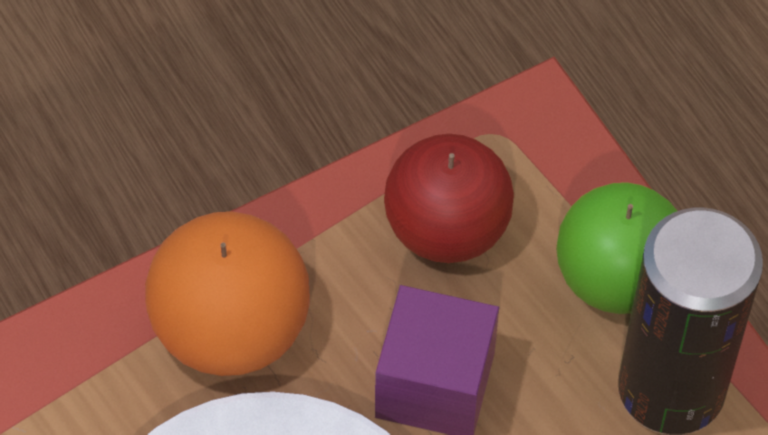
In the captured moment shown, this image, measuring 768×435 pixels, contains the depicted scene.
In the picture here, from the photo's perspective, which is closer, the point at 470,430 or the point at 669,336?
the point at 669,336

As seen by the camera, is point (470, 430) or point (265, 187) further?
point (265, 187)

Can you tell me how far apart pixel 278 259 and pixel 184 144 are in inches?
36.56

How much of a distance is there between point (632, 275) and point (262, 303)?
180 mm

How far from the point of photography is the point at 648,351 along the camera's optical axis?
1.126 meters

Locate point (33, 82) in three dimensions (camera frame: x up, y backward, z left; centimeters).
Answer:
(11.6, -210.7, 30.3)

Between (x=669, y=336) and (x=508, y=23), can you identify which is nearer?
(x=669, y=336)

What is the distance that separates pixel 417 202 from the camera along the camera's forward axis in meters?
1.193

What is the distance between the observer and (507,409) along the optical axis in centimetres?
119.4

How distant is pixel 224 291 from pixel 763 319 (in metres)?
0.934

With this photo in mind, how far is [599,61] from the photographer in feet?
6.970

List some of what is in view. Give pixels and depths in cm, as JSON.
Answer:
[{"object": "block", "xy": [436, 362], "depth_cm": 115.2}]

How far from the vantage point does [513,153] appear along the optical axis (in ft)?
4.166

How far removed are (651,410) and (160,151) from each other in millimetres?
970

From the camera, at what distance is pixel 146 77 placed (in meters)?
2.111

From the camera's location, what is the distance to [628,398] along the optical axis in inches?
46.44

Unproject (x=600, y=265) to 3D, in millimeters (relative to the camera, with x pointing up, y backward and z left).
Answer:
(-23, -1178, -104)

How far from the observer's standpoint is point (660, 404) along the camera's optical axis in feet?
3.801
